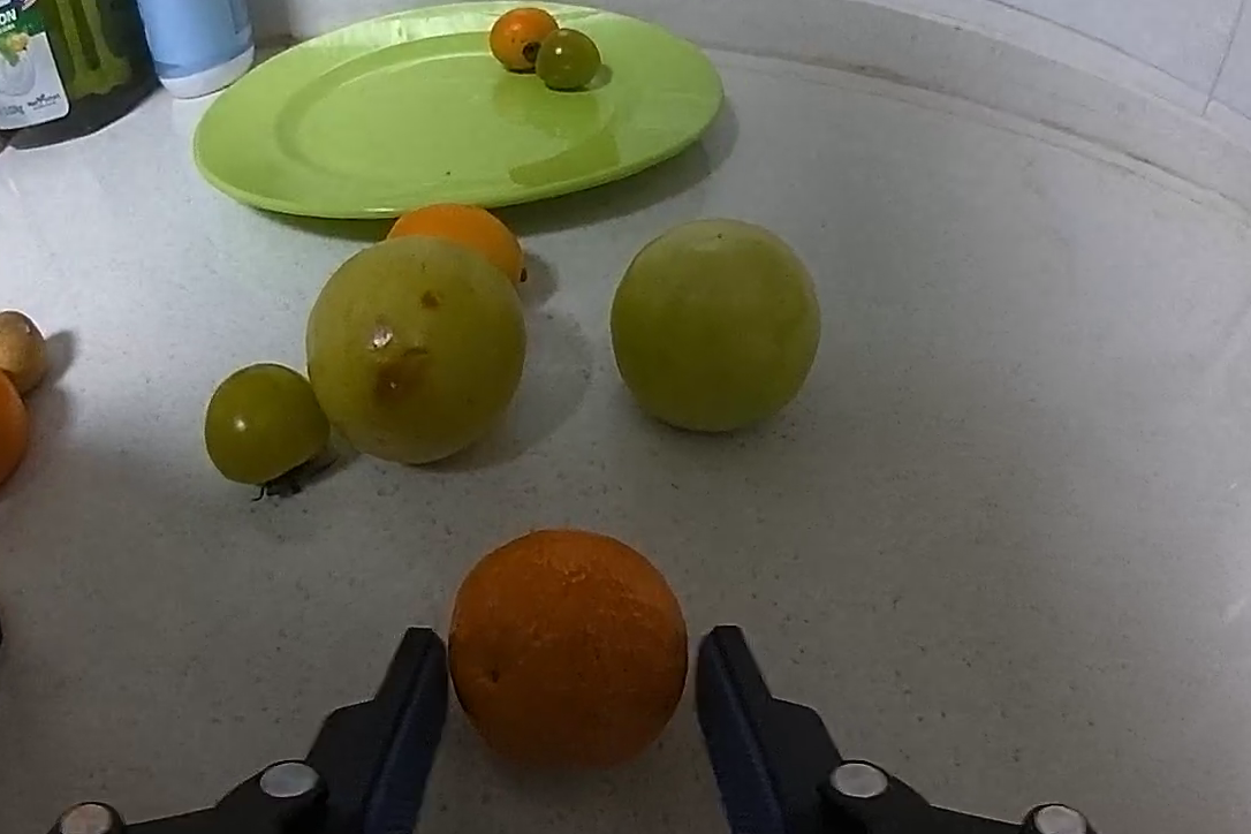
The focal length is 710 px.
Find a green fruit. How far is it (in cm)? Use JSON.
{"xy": [718, 319], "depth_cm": 14.5}
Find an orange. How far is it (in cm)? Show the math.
Position in the image: (570, 641)
Edges: (448, 647), (687, 647)
Size in the image = 687 - 448 = 239 px
True size ≈ 3.7 cm
Distance from the camera = focal length × true size / size in the image = 710 × 3.7 / 239 = 11.0 cm
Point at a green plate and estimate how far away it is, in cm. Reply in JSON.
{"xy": [385, 115], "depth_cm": 27.3}
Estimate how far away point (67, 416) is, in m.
0.176
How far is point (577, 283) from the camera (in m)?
0.207
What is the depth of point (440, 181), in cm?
23.2
